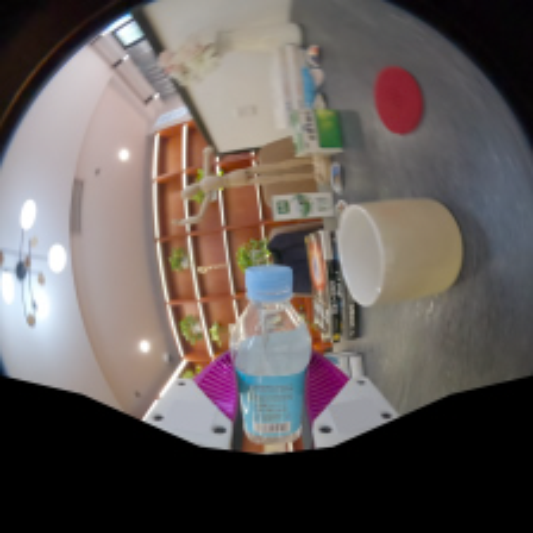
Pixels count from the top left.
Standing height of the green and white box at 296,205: 124 mm
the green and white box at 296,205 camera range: 409 mm
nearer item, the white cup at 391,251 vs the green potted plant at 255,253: The white cup
